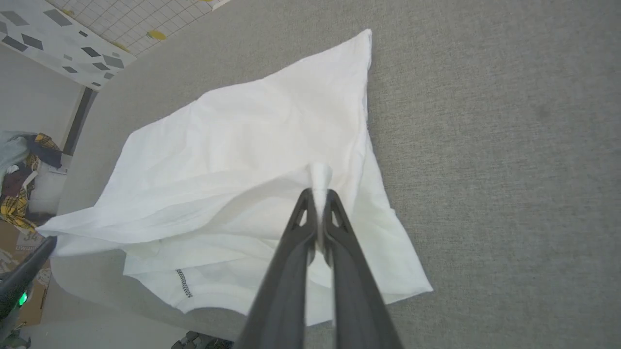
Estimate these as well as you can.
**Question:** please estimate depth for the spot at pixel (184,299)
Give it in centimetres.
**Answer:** 24.0 cm.

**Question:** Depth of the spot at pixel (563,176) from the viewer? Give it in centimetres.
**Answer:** 14.0 cm.

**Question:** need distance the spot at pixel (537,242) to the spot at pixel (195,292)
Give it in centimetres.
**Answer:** 27.9 cm.

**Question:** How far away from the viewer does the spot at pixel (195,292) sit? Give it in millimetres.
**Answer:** 235 mm.

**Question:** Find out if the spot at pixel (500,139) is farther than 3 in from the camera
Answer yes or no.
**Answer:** Yes.

